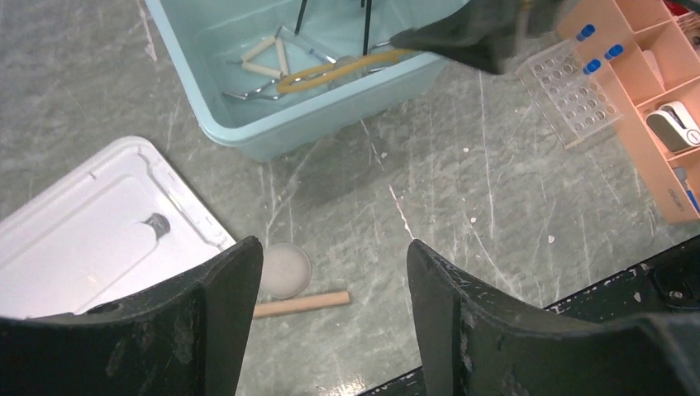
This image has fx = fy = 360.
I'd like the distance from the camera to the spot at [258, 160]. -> 43.8 centimetres
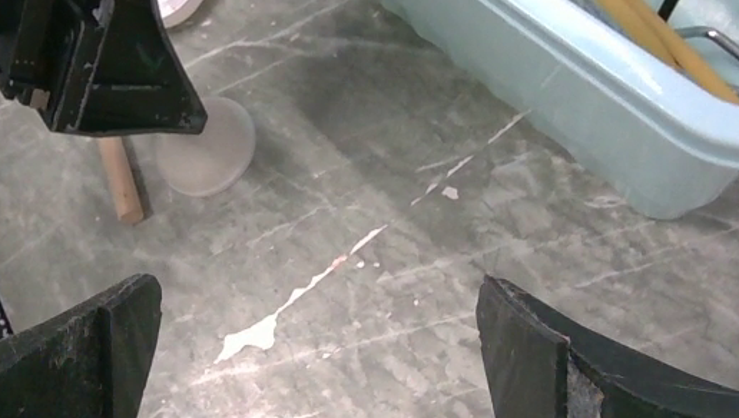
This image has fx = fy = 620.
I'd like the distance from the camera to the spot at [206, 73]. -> 39.5 centimetres
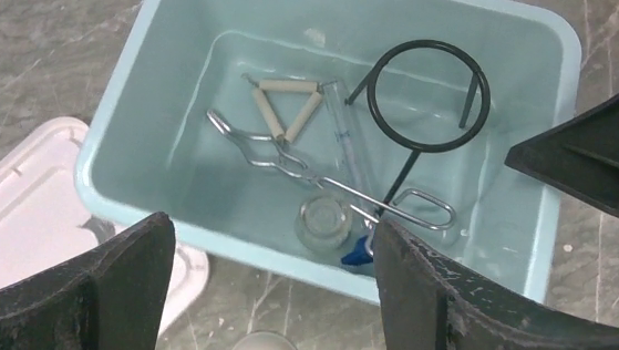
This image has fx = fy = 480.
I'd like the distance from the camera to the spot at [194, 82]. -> 40.2 centimetres
